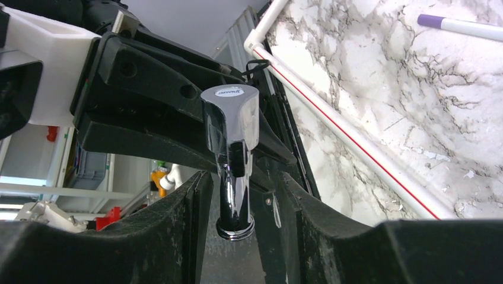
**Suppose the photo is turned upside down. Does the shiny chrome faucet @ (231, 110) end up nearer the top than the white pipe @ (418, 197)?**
no

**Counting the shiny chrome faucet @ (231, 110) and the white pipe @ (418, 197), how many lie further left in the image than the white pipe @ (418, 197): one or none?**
one

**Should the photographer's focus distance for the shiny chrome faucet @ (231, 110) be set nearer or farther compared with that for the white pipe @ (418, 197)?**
nearer

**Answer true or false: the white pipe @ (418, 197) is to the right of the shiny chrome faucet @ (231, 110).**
true

